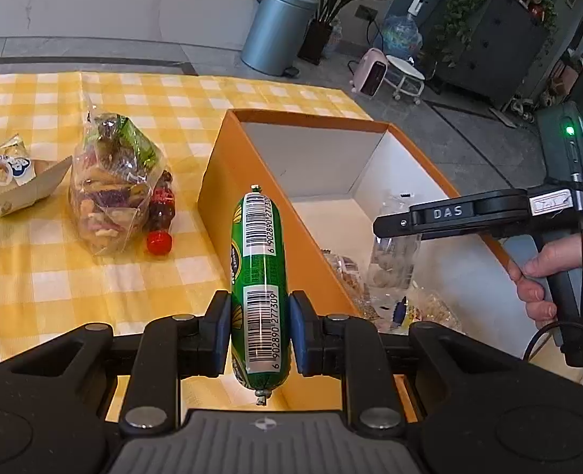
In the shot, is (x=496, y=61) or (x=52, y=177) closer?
(x=52, y=177)

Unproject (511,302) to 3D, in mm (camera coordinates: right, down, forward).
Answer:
(207, 65, 332)

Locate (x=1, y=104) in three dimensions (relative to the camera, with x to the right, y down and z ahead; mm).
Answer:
(-343, -152, 363)

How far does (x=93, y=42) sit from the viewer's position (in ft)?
4.312

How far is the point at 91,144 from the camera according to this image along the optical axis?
26.2 centimetres

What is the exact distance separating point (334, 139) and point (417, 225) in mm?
173

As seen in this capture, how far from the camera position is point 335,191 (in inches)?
18.87

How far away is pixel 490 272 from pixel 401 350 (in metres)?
0.295

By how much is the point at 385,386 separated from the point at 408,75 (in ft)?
7.276

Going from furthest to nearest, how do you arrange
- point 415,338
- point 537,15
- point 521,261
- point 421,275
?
1. point 537,15
2. point 421,275
3. point 521,261
4. point 415,338

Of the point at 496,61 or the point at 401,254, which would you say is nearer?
the point at 401,254

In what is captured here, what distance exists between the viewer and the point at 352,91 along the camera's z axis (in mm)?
1888

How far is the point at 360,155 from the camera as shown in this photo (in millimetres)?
445

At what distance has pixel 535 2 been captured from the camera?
240.9cm

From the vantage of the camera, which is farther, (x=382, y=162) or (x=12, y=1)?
(x=12, y=1)

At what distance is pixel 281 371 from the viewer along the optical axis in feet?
0.412

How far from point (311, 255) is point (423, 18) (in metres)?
2.702

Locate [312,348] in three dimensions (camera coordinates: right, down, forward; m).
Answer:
(0.006, 0.030, 0.106)

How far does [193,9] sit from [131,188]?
151.6cm

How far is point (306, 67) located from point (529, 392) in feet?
6.686

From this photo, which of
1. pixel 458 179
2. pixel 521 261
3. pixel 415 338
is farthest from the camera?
pixel 458 179

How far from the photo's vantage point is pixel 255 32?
1571 millimetres

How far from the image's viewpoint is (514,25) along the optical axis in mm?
2351
